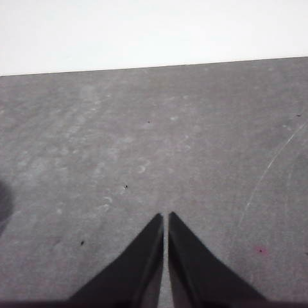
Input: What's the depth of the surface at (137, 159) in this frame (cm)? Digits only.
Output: 37.7
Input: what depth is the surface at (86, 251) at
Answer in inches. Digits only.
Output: 10.3
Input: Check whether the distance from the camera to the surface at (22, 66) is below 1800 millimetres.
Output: Yes
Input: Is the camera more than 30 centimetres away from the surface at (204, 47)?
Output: Yes
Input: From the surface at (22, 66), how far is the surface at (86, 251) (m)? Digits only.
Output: 0.623
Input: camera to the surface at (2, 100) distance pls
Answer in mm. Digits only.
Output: 611
